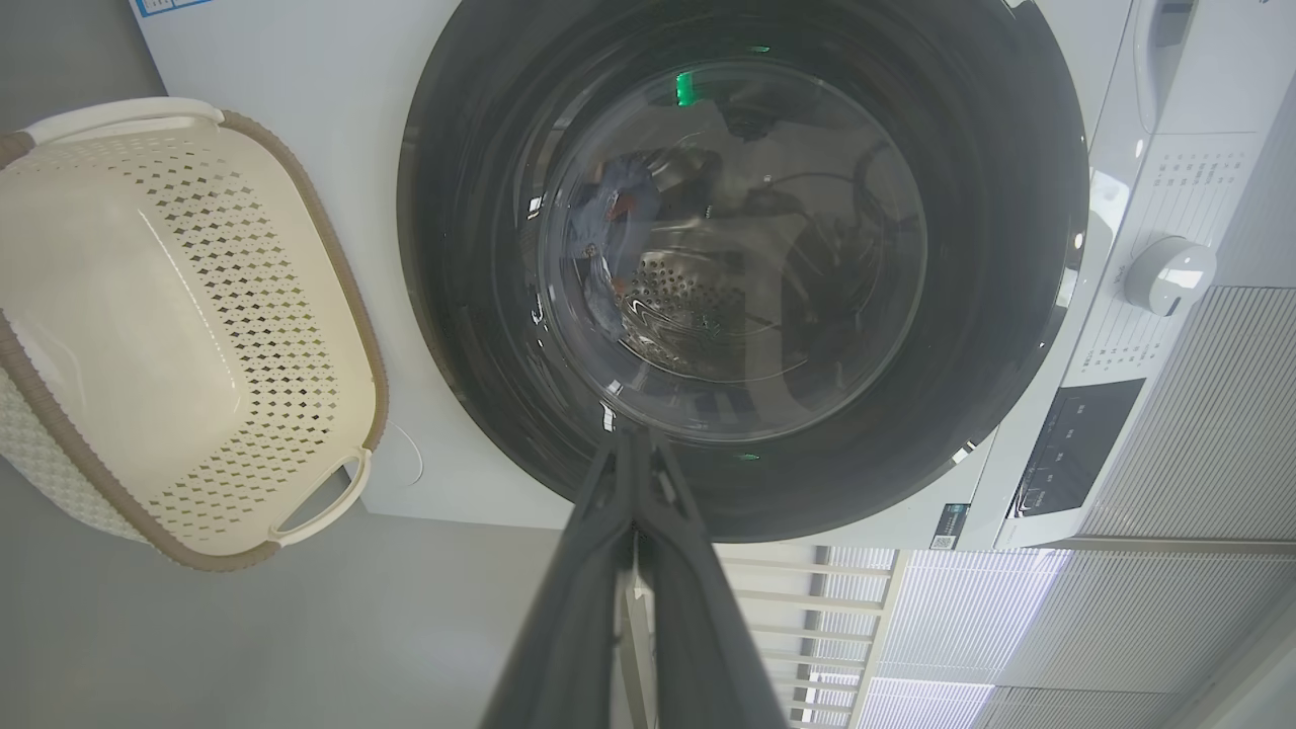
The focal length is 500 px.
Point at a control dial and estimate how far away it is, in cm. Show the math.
Location: (1169, 276)
Endpoints: (1152, 313), (1185, 239)
Size in pixels = √((1185 − 1152)² + (313 − 239)²) = 81 px
Real size ≈ 5.0 cm
Distance from the camera = focal length × real size ÷ size in pixels = 500 × 5.0 ÷ 81 = 30.9 cm
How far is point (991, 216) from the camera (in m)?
0.312
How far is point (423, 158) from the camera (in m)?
0.344
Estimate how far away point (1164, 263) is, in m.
0.308
